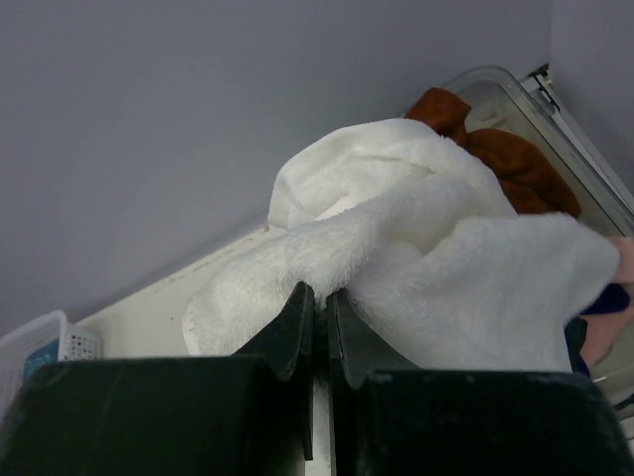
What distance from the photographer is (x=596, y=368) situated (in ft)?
1.35

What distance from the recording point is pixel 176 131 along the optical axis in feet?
1.61

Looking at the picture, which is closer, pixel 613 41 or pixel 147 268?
pixel 613 41

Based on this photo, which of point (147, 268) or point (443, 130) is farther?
point (147, 268)

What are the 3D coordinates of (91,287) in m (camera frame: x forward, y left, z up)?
(0.758, 0.458, -0.084)

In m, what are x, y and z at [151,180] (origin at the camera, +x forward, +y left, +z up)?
(0.553, 0.248, 0.090)

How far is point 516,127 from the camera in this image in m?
0.48

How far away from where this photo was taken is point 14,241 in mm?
590

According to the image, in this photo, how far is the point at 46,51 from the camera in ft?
1.22

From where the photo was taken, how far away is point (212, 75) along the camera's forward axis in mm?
437

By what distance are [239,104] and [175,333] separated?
440mm

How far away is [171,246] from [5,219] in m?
0.24

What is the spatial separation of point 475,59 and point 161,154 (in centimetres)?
43.3

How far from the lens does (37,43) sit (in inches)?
14.26

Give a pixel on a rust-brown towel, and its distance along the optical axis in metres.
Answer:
(505,159), 0.469 metres

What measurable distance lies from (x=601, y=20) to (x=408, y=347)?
439mm

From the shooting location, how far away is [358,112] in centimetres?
53.9

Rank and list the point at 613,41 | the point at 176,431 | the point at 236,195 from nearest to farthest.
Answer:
1. the point at 176,431
2. the point at 613,41
3. the point at 236,195
